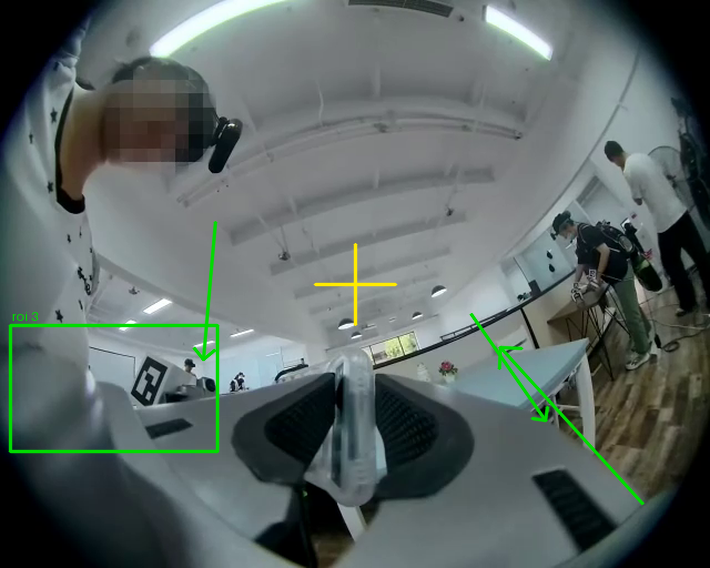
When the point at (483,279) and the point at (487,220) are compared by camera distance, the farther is the point at (483,279).
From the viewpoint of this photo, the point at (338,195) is two hundred sixty-five centimetres away.
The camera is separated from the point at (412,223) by three hundred ninety-one centimetres.
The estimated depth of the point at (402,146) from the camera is two hundred seven centimetres.
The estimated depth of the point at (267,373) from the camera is four hundred eighty-two centimetres.
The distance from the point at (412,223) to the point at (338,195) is two hundred twelve centimetres.
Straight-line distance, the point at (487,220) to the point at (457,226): ninety-six centimetres.
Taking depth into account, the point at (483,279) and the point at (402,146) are four hundred forty-one centimetres apart.
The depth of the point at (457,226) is four hundred thirty-three centimetres.
